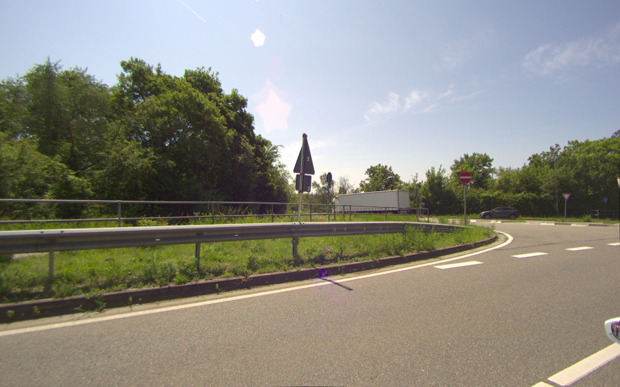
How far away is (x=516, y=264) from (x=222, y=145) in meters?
20.5

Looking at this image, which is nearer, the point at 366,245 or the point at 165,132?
the point at 366,245

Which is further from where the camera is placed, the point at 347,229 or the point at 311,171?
the point at 347,229

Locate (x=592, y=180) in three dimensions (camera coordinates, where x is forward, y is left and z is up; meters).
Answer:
(41.73, -36.79, 1.96)

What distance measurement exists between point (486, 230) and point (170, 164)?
18.5m

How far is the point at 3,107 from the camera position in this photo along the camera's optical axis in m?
20.8

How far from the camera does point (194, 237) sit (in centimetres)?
546

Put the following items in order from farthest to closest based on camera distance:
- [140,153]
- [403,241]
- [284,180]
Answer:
[284,180] → [140,153] → [403,241]

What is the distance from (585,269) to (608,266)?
0.92m

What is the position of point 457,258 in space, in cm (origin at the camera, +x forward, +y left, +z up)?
(762, -347, -145)

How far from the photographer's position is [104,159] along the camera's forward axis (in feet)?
56.2

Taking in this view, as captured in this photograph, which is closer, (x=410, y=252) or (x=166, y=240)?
(x=166, y=240)

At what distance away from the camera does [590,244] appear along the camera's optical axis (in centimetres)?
1053

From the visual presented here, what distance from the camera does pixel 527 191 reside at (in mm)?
42392

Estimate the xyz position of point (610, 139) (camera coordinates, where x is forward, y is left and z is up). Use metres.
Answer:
(46.13, -43.31, 7.89)

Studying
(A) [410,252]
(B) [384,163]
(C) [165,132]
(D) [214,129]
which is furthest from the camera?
(B) [384,163]

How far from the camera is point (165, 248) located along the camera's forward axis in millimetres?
6570

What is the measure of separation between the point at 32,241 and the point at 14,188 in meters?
14.0

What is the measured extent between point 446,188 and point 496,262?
43.4 metres

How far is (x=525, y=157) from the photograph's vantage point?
51.2m

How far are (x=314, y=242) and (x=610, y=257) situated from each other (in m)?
7.63

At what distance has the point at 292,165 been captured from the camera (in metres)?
6.97

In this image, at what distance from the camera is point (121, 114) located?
20811 millimetres
